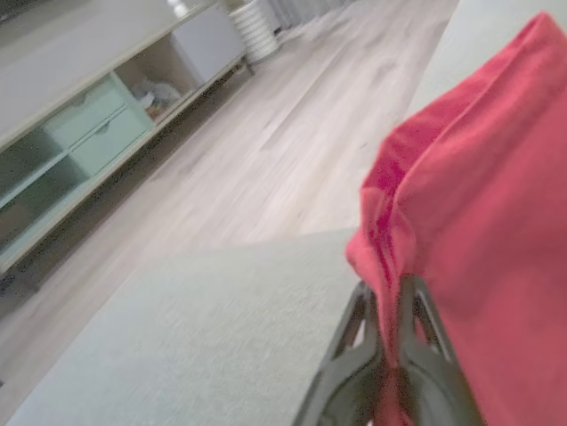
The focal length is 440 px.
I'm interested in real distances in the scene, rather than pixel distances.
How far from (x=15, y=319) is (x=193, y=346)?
5.780 feet

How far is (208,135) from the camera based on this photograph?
101.35 inches

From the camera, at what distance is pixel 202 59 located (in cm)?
285.2

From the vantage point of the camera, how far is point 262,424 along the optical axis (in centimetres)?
30.7

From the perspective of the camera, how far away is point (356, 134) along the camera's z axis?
1.603m

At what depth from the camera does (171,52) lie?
276.4 centimetres

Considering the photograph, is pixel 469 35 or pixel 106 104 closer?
pixel 469 35

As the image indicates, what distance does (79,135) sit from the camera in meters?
2.196

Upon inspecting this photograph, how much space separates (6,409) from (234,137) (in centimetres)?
141.5

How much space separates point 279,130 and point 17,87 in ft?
4.055

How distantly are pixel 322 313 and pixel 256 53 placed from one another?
327.3 centimetres

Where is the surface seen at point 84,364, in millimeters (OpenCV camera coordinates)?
(-221, 172, 536)

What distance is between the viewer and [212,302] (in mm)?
484

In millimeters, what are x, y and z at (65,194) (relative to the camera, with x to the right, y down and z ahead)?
(-962, -73, 2243)

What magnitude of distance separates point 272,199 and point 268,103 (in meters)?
1.099

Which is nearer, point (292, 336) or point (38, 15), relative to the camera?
point (292, 336)

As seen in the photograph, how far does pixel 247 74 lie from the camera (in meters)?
3.350

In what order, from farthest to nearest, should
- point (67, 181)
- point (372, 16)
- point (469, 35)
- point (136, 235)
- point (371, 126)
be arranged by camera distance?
point (372, 16), point (67, 181), point (136, 235), point (371, 126), point (469, 35)

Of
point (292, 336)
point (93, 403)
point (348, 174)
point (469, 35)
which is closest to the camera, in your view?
point (292, 336)

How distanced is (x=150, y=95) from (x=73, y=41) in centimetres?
42.6

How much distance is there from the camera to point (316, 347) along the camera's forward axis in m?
0.336

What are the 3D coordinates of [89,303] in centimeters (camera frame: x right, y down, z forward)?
(-65.6, 31.8, 166.5)

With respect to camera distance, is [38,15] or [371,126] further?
[38,15]
